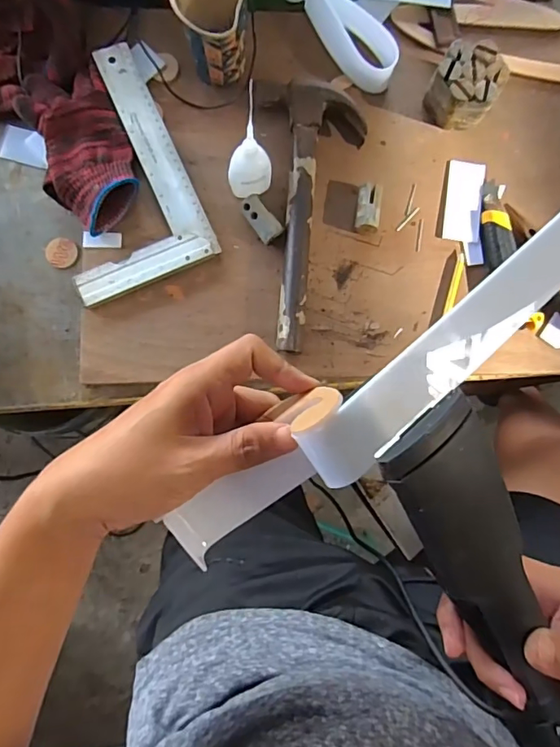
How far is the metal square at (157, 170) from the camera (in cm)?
53.7
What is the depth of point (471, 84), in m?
0.523
